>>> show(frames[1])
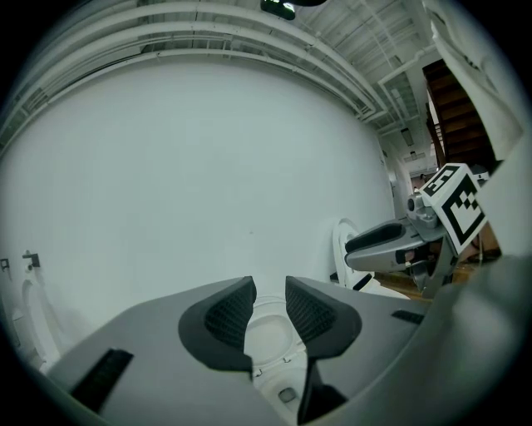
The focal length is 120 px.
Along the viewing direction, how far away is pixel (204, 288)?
8 centimetres
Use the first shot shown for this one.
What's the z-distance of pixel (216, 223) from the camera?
60 centimetres
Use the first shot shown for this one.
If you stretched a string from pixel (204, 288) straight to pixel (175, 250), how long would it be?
59 centimetres
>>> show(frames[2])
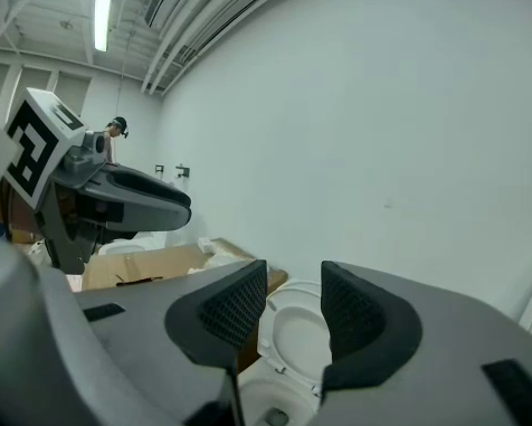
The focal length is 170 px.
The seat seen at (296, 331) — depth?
53 centimetres
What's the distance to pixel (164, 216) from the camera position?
15 centimetres
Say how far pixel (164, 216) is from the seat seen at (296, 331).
58 centimetres
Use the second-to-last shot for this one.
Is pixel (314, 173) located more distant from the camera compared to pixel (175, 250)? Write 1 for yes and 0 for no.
1
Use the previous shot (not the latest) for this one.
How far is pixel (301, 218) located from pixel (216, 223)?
53 centimetres
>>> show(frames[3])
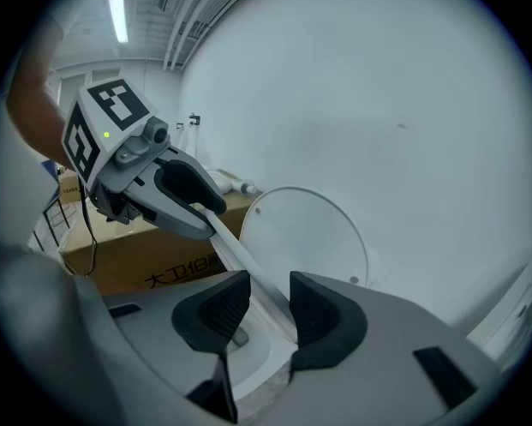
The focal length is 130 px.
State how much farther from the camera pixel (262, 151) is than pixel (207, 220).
47 centimetres
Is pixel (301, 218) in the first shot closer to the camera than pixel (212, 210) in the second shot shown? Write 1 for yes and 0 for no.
1
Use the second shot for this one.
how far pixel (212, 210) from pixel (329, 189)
95 centimetres
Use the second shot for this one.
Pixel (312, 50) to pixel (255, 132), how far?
56 centimetres
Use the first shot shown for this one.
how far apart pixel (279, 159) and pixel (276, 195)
25 centimetres
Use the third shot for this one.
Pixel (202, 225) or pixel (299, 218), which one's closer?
pixel (202, 225)
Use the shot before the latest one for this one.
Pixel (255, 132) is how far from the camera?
92 centimetres
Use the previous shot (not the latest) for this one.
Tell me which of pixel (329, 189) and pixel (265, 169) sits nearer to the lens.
pixel (329, 189)
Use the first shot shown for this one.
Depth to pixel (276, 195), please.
76 centimetres
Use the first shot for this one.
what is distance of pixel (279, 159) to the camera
79 centimetres
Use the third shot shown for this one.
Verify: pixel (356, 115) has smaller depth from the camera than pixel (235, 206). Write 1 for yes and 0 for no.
1
